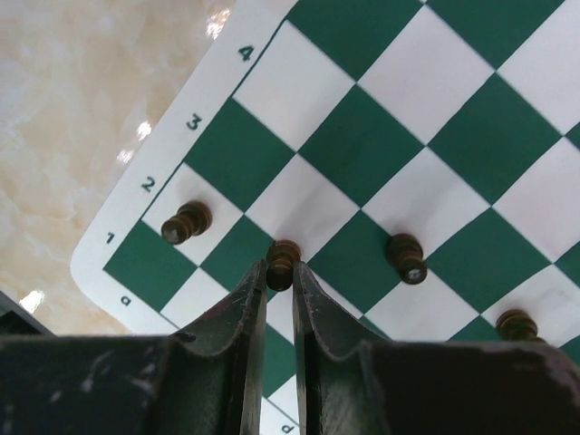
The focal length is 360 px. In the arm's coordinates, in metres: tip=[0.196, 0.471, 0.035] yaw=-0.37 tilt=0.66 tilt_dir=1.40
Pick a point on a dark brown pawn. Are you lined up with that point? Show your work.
Dark brown pawn: pixel (284, 256)
Where the gripper would land if lowered vertically: (281, 268)
Gap right in the picture: about -0.001 m
Gap up in the picture: about 0.002 m
Picture right, in the arm's axes = (cos(yaw), sin(yaw)) = (cos(-0.37), sin(-0.37)) = (0.932, -0.362)
Picture up, in the arm's axes = (-sin(yaw), cos(yaw)) = (0.362, 0.932)
Move = gap right * picture right + gap up * picture up = -0.001 * (0.932, -0.362) + 0.002 * (0.362, 0.932) = (0.000, 0.002) m
Target = tip + move = (0.196, 0.471) + (0.000, 0.002) = (0.196, 0.473) m
Distance to move = sqrt(0.000^2 + 0.002^2) = 0.002 m
Lined up (within 0.02 m)? 0.002 < 0.02, so yes
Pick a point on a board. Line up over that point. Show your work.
Board: pixel (362, 145)
Where the gripper would land if lowered vertically: (281, 268)
Gap right in the picture: about 0.032 m
Gap up in the picture: about 0.050 m
Picture right, in the arm's axes = (cos(yaw), sin(yaw)) = (cos(-0.37), sin(-0.37)) = (0.932, -0.362)
Picture up, in the arm's axes = (-sin(yaw), cos(yaw)) = (0.362, 0.932)
Move = gap right * picture right + gap up * picture up = 0.032 * (0.932, -0.362) + 0.050 * (0.362, 0.932) = (0.048, 0.035) m
Target = tip + move = (0.196, 0.471) + (0.048, 0.035) = (0.244, 0.506) m
Distance to move = sqrt(0.048^2 + 0.035^2) = 0.059 m
Already lined up (within 0.02 m)? 0.059 >= 0.02, so no
